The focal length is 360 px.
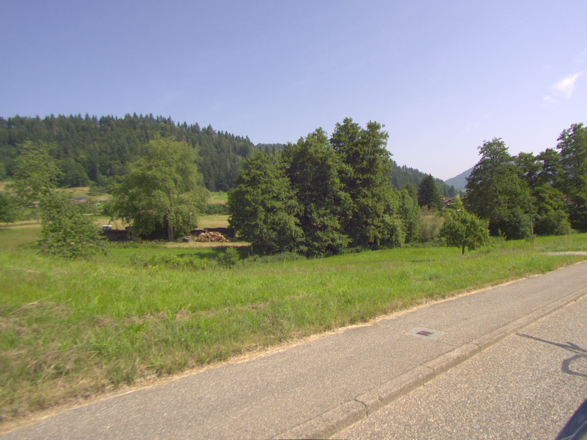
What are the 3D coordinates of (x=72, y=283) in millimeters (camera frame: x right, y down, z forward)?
(-2954, 816, 5015)

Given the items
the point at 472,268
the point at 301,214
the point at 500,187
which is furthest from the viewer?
the point at 500,187

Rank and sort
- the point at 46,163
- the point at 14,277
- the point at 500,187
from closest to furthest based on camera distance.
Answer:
the point at 14,277, the point at 46,163, the point at 500,187

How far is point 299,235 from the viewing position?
49.3 m

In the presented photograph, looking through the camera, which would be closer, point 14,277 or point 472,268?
point 14,277

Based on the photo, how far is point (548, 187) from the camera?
67.7 m

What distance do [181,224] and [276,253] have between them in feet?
94.9

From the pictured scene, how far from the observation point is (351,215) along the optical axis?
5744 centimetres

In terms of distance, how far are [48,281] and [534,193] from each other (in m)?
81.4

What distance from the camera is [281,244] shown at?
51.5 m

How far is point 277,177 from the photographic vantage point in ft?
182

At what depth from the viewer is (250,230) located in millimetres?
47503

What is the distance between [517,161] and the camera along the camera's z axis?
72604 millimetres

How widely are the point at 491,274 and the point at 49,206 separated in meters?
40.7

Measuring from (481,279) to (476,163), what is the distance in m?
64.2

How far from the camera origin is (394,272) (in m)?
8.36

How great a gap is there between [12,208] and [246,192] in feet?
79.5

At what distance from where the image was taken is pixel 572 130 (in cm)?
7474

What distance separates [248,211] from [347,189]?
15.6m

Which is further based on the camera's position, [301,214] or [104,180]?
[104,180]

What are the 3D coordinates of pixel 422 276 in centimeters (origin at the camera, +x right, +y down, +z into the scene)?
(315, 132, 878)

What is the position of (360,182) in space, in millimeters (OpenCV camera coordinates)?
(10987, -5883, 58728)

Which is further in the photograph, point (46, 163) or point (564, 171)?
point (564, 171)
